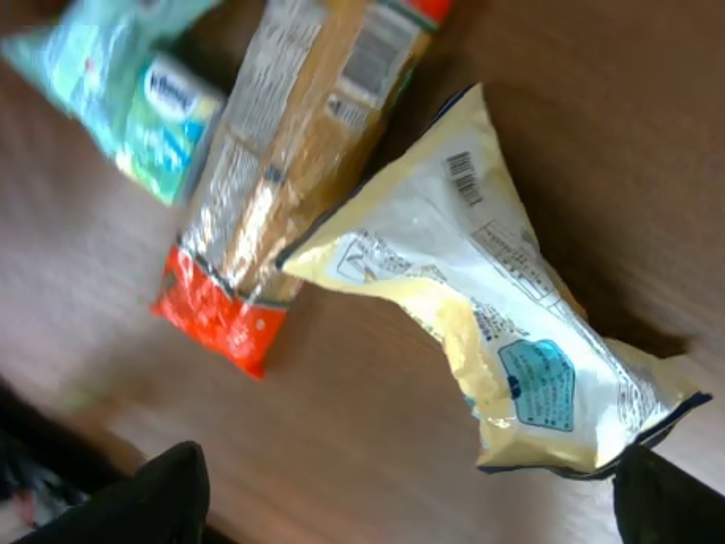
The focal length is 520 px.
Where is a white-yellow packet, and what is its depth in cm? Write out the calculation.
Pixel: (425, 245)
Opposite edges: (378, 173), (601, 473)
Span in the image = √((601 − 378)² + (473 − 173)²) = 374 px
True span ≈ 18.5 cm
Depth = focal length × true span / span in the image = 520 × 18.5 / 374 = 25.7 cm
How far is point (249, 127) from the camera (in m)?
0.278
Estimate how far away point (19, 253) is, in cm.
39.5
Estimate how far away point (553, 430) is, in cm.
25.2
